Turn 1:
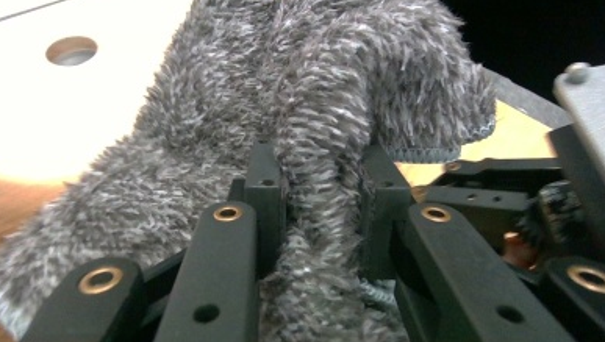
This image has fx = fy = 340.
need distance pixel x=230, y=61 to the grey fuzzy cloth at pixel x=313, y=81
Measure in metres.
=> 0.052
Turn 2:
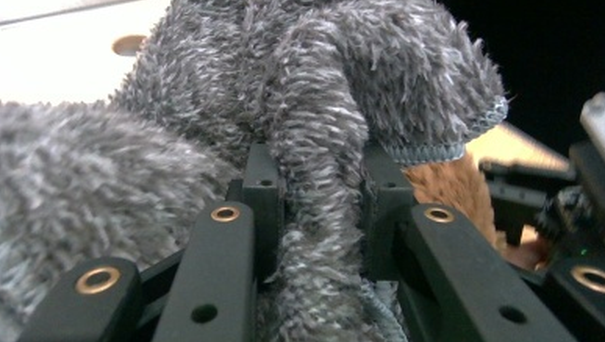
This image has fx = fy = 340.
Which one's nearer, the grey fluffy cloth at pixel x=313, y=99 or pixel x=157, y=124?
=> grey fluffy cloth at pixel x=313, y=99
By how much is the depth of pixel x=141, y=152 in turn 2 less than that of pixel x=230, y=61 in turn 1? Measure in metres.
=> 0.028
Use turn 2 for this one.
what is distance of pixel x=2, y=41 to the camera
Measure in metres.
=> 0.334
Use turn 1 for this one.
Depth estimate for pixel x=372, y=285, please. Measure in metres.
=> 0.087
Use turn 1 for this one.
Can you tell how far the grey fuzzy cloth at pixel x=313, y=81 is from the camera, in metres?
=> 0.090
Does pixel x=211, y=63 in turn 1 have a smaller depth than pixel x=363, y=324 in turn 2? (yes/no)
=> No.
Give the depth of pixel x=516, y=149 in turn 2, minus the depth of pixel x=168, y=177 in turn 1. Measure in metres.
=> 0.240
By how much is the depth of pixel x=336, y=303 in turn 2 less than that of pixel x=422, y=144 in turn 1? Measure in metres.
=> 0.025
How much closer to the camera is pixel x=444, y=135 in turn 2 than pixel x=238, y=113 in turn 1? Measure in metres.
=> 0.022
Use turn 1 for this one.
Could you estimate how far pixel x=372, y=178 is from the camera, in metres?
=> 0.084
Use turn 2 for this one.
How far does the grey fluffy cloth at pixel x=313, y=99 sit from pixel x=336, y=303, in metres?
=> 0.052
